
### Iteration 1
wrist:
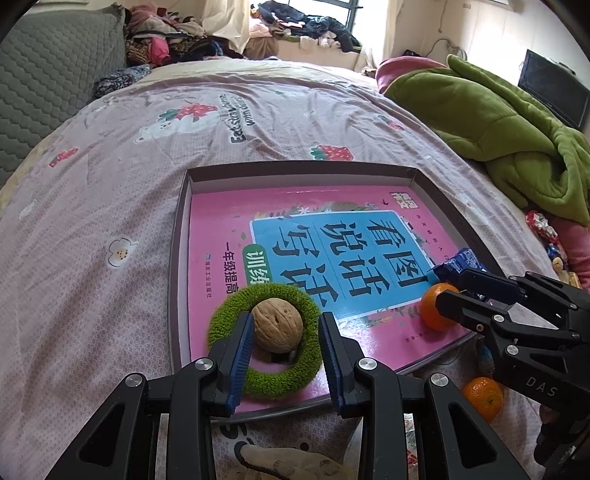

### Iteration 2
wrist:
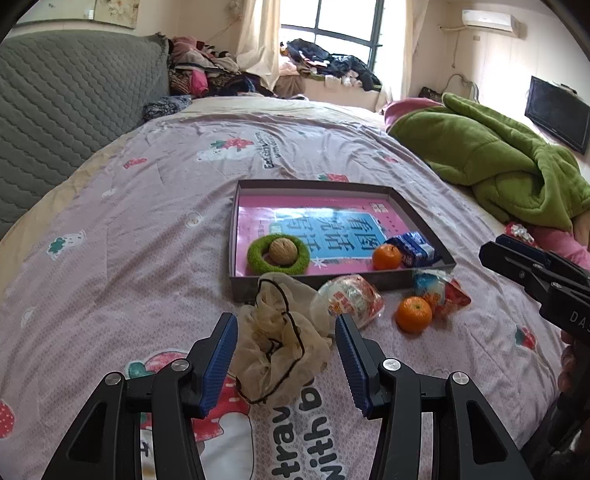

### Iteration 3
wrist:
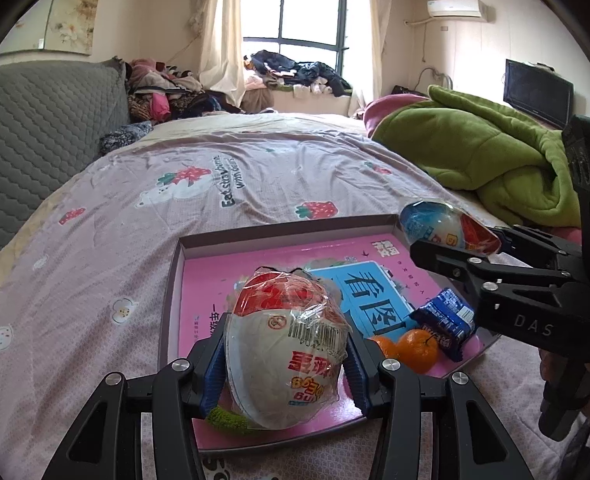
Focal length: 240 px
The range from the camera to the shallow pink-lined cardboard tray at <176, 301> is 8 in.
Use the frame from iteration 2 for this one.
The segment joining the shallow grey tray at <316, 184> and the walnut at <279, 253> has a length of 8 in.
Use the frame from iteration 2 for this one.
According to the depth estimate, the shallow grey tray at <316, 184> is 17 in from the camera.
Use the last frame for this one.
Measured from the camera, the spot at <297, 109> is 98 in away.
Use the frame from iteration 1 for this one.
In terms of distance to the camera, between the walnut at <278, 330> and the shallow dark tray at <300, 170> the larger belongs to the shallow dark tray.
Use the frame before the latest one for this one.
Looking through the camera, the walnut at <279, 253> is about 11 in away.
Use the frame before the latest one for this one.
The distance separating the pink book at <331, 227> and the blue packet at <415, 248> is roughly 5 in.
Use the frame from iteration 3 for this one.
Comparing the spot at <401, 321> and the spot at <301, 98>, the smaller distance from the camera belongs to the spot at <401, 321>.
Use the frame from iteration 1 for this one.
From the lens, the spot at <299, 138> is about 14 in away.
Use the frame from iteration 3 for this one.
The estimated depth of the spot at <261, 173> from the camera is 19 in.
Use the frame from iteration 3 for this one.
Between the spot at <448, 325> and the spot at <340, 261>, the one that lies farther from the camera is the spot at <340, 261>.
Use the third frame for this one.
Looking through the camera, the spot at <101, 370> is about 5 in away.
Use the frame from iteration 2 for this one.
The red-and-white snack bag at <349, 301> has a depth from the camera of 8 in.
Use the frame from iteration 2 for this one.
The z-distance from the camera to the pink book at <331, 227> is 14 in.
